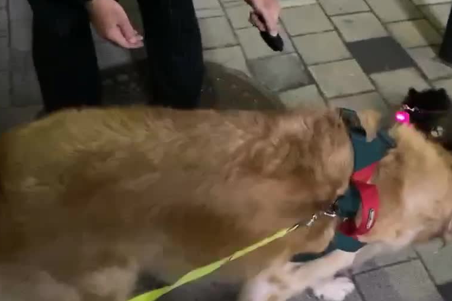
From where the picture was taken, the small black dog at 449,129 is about 6 ft away.
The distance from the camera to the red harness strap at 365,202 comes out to 5 ft.
